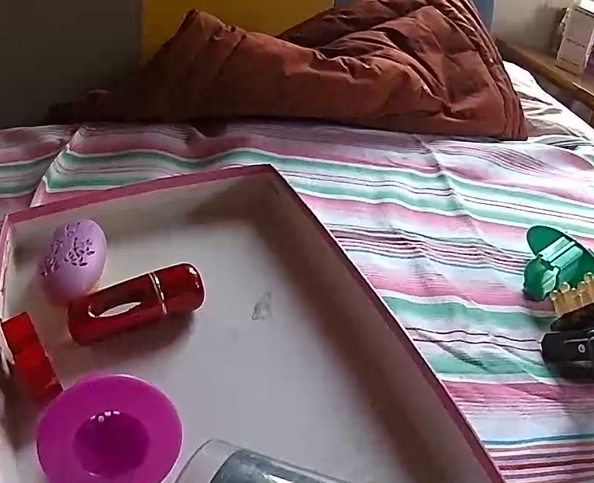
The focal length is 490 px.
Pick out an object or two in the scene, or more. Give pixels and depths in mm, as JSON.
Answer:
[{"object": "lilac egg", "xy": [75, 261], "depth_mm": 239}, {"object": "pink-rimmed tray", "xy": [380, 319], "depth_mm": 227}, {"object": "red metallic cylinder", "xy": [137, 315], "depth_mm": 229}, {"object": "small red block", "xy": [29, 355], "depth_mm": 185}, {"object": "magenta flanged cup", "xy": [109, 438], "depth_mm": 161}]

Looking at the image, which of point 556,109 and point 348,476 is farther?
point 556,109

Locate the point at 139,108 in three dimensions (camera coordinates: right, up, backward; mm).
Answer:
(-148, 134, -447)

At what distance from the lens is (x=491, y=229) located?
0.381 metres

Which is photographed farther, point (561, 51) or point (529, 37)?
point (529, 37)

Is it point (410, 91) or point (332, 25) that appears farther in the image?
point (332, 25)

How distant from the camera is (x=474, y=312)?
0.943ft

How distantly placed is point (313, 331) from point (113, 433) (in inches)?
4.64

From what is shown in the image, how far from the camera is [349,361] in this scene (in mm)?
233

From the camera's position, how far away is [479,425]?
21.4 cm

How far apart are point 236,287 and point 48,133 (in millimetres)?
298

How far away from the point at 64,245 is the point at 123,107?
243 mm

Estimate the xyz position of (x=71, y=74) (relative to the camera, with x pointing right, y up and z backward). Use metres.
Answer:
(-0.445, 0.362, -0.886)

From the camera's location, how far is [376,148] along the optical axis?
0.465 meters

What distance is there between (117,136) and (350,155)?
215 millimetres

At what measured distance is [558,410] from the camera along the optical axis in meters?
0.228

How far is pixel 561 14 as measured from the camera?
124.1 centimetres

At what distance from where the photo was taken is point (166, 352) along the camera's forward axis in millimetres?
229
